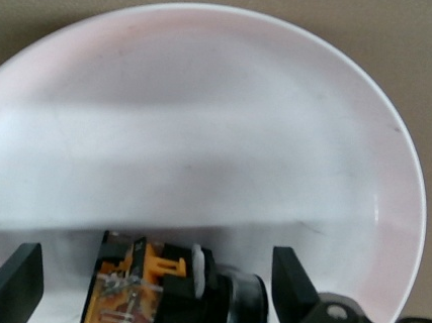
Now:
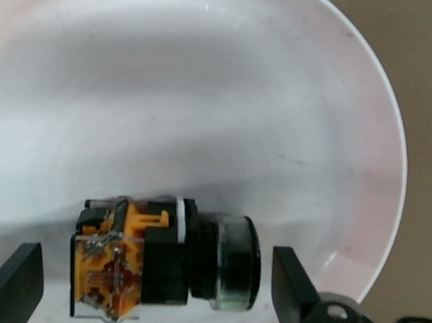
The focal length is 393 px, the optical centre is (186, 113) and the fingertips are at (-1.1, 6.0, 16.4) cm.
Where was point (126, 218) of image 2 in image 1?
[145, 260]
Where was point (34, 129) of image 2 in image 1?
[71, 155]
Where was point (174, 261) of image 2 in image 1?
[187, 314]
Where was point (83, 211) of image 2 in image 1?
[103, 244]
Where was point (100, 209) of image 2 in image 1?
[120, 245]
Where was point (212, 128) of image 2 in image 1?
[242, 184]
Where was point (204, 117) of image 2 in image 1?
[237, 173]
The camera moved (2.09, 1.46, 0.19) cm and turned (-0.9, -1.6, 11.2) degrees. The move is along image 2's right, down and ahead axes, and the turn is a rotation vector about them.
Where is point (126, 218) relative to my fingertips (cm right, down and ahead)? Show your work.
Same point in image 1: (145, 260)
Lens distortion: small
Corrected for the turn = (145, 260) rotated by (0.9, 1.6, -11.2) degrees = (185, 257)
Shift in x = 185 - 126 = 59 px
Pixels from centre = 185 - 186 = -1 px
Depth = (focal length * move right - pixels from centre * move ahead) / shift = (393 * 2.09 - (-1) * 0.19) / 59 = (821.37 - (-0.19)) / 59 = 821.56 / 59 = 13.9 cm
Right of the camera = (x - centre x) * depth / focal length = (126 - 186) * 13.9 / 393 = -2.1 cm
Down from the camera = (y - centre y) * depth / focal length = (218 - 113) * 13.9 / 393 = 3.7 cm
Offset = (right, down, depth) - fingertips = (-2.1, 3.7, 13.9) - (-1.1, 6.0, 16.4) = (-1.0, -2.3, -2.5) cm
Is that point where the fingertips would close? no
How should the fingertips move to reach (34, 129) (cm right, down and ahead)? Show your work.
Same point in image 1: (71, 155)
Lens distortion: small
Corrected for the turn = (71, 155) rotated by (0.9, 1.6, -11.2) degrees = (93, 169)
Shift in x = 93 - 34 = 59 px
Pixels from centre = 93 - 186 = -93 px
Depth = (focal length * move right - pixels from centre * move ahead) / shift = (393 * 2.09 - (-93) * 0.19) / 59 = (821.37 - (-17.67)) / 59 = 839.04 / 59 = 14.2 cm
Right of the camera = (x - centre x) * depth / focal length = (34 - 186) * 14.2 / 393 = -5.5 cm
Down from the camera = (y - centre y) * depth / focal length = (129 - 113) * 14.2 / 393 = 0.6 cm
Offset = (right, down, depth) - fingertips = (-5.5, 0.6, 14.2) - (-1.1, 6.0, 16.4) = (-4.4, -5.4, -2.2) cm
Is that point where the fingertips would close? no
